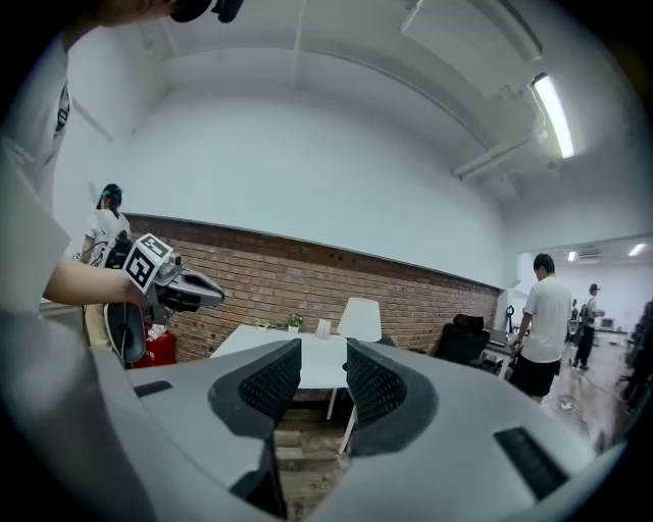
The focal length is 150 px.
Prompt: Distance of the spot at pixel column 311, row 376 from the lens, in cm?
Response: Roughly 59.0cm from the viewpoint.

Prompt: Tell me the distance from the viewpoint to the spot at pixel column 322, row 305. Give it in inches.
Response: That's 45.8in.

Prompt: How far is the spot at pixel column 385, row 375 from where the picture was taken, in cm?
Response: I'd estimate 6.6cm.

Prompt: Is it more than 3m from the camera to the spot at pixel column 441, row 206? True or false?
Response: False

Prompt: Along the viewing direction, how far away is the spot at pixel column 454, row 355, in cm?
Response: 115.6cm from the camera.

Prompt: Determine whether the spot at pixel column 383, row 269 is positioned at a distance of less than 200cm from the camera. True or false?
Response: True

